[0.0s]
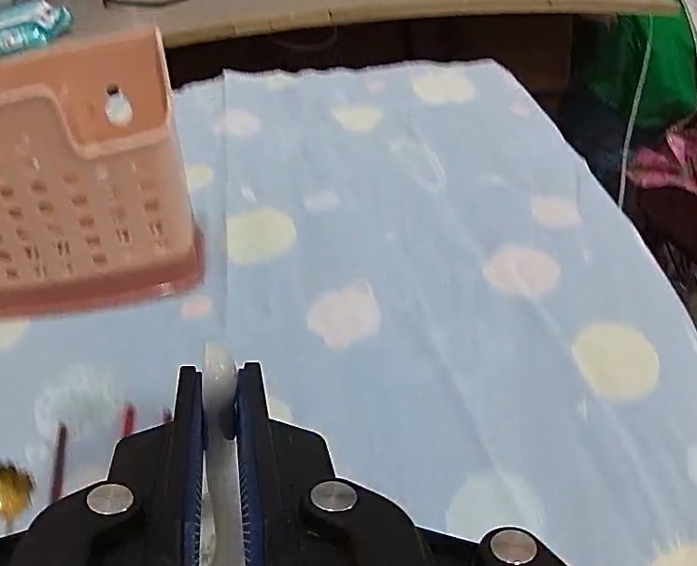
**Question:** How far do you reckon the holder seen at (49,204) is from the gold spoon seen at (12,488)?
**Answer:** 0.156 m

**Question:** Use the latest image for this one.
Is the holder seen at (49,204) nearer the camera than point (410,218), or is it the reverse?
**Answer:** The holder seen at (49,204)

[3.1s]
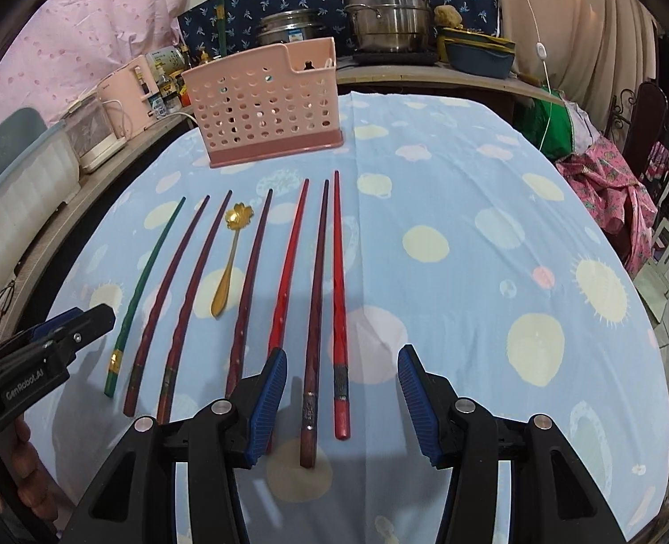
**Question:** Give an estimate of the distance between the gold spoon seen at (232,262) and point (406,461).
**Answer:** 0.184 m

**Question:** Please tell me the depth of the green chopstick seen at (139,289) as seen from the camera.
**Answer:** 0.210 m

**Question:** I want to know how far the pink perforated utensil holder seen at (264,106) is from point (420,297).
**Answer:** 0.276 m

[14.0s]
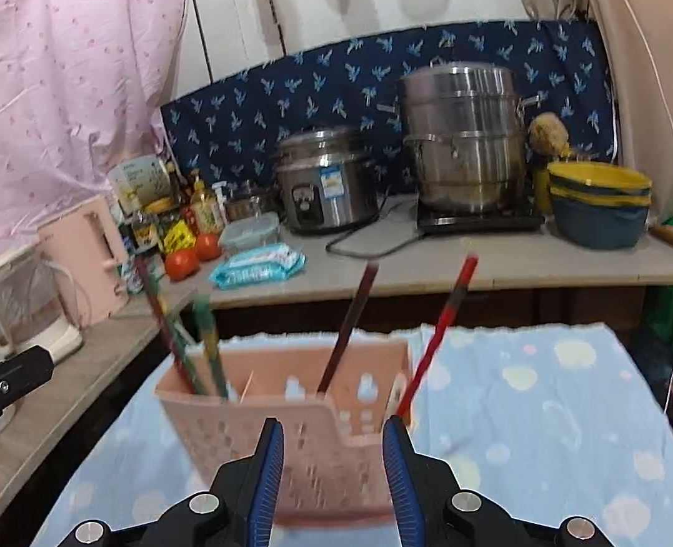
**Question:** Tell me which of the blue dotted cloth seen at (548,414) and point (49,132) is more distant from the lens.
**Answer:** Point (49,132)

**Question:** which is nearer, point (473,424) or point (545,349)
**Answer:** Point (473,424)

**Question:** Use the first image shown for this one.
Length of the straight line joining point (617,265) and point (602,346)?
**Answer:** 0.070 m

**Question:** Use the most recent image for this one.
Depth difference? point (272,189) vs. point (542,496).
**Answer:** 0.925 m

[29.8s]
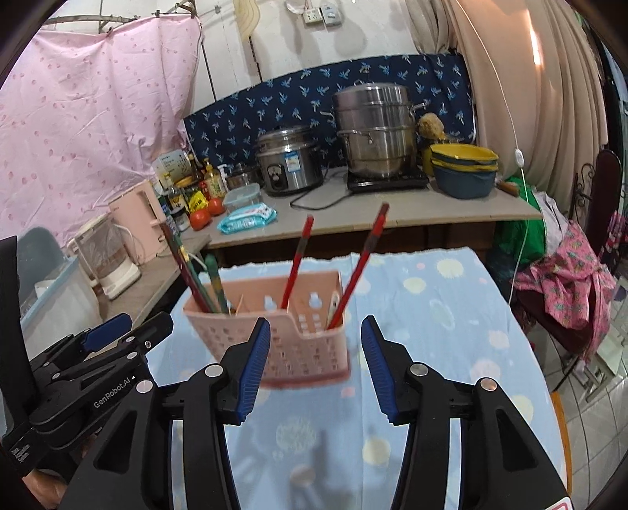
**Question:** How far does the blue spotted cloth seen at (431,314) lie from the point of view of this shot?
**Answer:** 0.365 m

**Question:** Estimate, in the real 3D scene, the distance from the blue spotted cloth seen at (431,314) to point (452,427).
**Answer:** 0.197 m

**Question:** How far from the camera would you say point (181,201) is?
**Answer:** 0.936 m

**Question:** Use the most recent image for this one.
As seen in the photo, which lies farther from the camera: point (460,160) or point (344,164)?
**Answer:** Point (344,164)

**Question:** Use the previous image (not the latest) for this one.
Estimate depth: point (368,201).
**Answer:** 0.991 m

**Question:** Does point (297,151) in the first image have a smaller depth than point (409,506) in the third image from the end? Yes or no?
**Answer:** No

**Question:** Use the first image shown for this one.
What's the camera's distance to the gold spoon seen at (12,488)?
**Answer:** 0.233 m

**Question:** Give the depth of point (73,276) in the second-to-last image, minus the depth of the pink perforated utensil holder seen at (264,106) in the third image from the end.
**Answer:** 0.378 m

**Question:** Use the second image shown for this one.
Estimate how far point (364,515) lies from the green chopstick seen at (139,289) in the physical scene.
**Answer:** 0.250 m

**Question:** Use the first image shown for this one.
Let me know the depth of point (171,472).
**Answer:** 0.080 m

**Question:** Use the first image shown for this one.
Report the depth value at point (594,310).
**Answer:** 0.318 m

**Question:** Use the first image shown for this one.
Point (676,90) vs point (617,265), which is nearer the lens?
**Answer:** Point (617,265)

